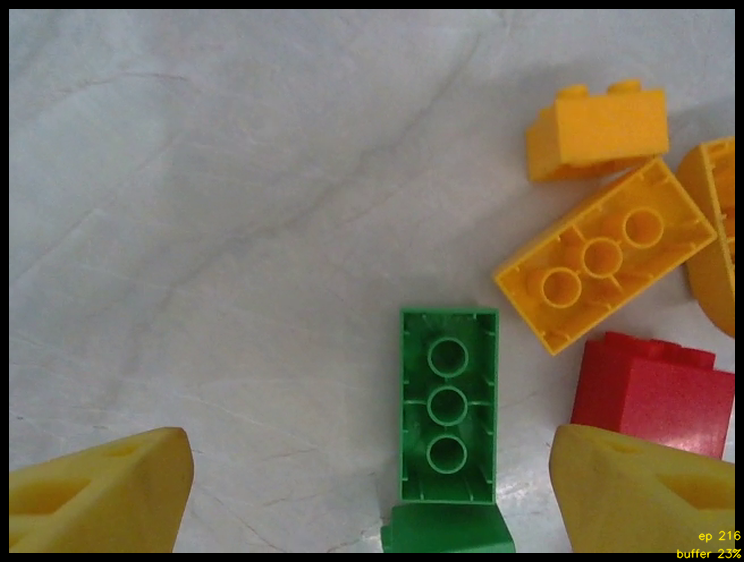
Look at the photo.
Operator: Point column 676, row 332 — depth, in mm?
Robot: 161 millimetres
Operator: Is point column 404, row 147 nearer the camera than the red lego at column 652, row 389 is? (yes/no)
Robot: no
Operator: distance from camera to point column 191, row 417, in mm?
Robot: 171 millimetres
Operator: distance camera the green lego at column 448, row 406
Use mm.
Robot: 148 millimetres
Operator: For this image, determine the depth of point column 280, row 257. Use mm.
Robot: 168 millimetres
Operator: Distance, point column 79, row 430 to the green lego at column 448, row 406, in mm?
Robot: 144 millimetres
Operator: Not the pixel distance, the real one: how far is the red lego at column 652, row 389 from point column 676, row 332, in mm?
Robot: 43 millimetres
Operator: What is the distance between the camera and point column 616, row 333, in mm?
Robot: 151 millimetres
